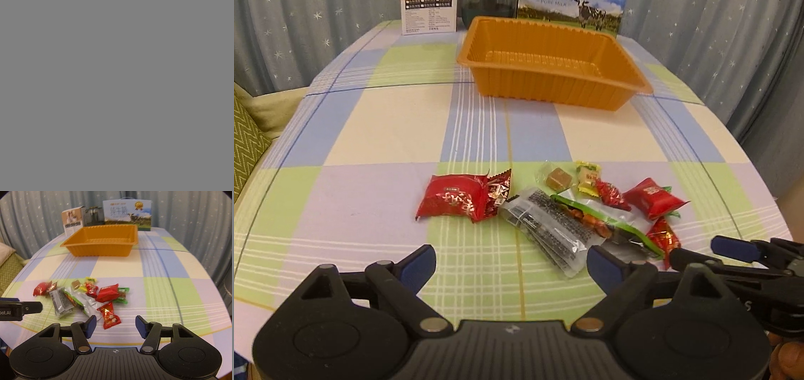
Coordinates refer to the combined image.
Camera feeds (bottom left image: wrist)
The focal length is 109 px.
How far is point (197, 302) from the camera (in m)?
0.207
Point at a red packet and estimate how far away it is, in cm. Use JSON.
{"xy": [41, 289], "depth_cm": 23.5}
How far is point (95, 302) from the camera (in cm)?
20.8
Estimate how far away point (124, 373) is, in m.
0.039
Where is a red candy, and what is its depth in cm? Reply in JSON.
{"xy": [110, 315], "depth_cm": 19.1}
